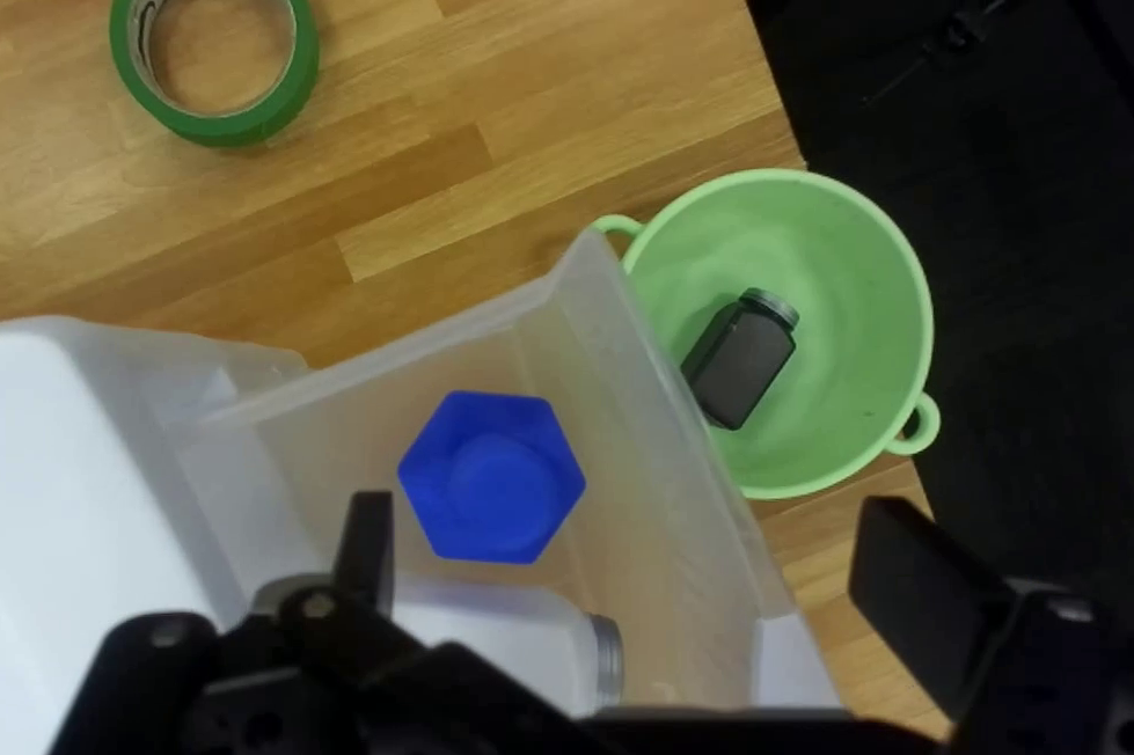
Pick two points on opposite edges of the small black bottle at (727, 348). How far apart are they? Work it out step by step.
Actual size ≈ 4.2 cm
Edges: (703, 332), (772, 380)
Size in the image = √((772 − 703)² + (380 − 332)²) = 84 px
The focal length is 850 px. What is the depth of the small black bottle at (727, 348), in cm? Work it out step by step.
Distance from the camera = focal length × actual size / size in the image = 850 × 4.2 / 84 = 42.5 cm
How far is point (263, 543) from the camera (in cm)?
19.6
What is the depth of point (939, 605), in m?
0.132
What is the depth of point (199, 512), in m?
0.159
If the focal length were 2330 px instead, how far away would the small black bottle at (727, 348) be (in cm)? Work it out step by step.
Distance from the camera = focal length × actual size / size in the image = 2330 × 4.2 / 84 = 116.5 cm
